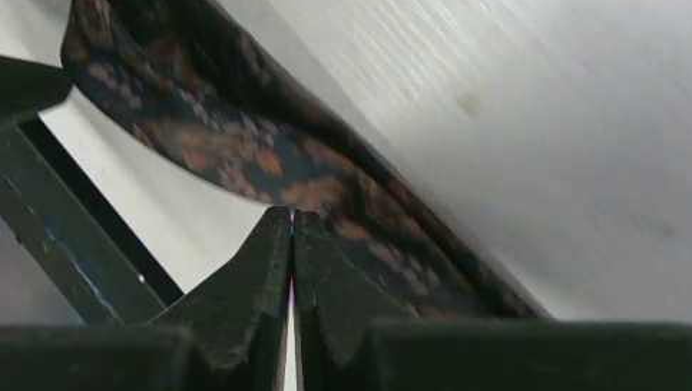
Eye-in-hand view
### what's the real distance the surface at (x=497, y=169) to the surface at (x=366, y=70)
1.5in.

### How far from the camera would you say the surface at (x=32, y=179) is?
13.3in.

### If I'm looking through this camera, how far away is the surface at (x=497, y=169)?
5.4in.

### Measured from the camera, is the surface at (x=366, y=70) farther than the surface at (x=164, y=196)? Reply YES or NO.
NO.

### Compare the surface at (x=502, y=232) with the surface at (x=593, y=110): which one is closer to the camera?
The surface at (x=593, y=110).

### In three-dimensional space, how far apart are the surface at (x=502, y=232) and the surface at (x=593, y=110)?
1.5in.

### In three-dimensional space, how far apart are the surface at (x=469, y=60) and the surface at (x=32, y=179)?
11.5in.

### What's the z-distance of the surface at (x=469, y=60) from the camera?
4.9in.

